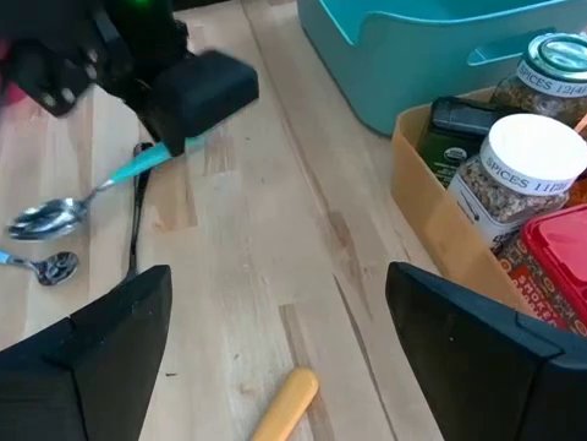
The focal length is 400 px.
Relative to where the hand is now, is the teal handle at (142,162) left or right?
Left.
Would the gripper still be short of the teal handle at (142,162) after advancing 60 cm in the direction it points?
No.
